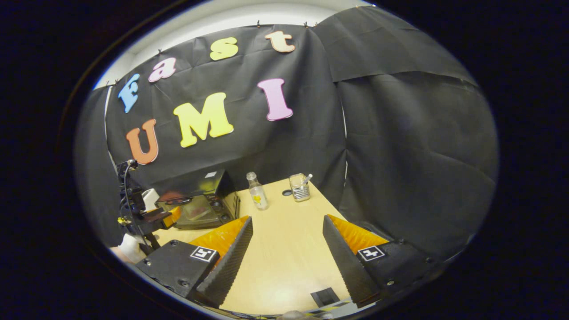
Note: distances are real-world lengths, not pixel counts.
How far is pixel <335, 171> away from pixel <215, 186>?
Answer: 0.868 m
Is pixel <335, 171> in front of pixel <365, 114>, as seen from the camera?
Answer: no
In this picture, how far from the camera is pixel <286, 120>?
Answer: 0.829 m
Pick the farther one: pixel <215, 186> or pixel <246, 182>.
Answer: pixel <246, 182>
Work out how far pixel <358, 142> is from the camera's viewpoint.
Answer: 0.843 m
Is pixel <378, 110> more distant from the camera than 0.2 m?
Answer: yes
